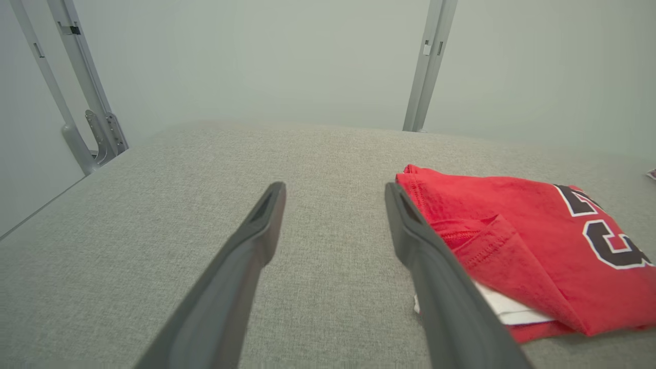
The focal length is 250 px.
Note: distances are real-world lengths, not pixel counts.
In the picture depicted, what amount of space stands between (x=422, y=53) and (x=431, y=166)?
0.48m

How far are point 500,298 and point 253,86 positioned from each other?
0.78 meters

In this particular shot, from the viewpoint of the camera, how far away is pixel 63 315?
179mm

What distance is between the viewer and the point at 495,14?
0.63 meters

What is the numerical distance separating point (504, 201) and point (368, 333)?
0.17 meters

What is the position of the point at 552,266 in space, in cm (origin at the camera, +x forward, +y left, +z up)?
(19.2, -18.1, -7.4)

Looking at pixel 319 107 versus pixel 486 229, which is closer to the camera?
pixel 486 229

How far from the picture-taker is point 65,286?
197mm

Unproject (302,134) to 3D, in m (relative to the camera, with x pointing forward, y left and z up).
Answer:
(0.438, 0.043, 0.073)

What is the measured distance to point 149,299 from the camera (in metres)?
0.19

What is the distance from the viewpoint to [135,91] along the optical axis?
797mm

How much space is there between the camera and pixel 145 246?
22.9 cm

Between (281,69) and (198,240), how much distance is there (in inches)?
24.51

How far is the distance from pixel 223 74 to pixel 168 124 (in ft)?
0.93

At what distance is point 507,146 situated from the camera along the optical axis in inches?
17.36

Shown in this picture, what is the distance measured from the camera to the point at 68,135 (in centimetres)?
71.1

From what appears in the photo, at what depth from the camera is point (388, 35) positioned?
66.6 cm

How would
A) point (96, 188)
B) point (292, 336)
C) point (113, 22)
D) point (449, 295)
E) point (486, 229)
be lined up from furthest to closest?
point (113, 22) → point (96, 188) → point (486, 229) → point (292, 336) → point (449, 295)

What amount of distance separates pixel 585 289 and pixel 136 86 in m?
1.08

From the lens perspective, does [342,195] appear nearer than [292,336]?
No

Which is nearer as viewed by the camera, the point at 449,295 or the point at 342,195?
the point at 449,295

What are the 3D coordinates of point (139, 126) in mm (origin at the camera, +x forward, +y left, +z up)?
(867, 666, 172)

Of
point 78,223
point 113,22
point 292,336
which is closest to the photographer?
point 292,336
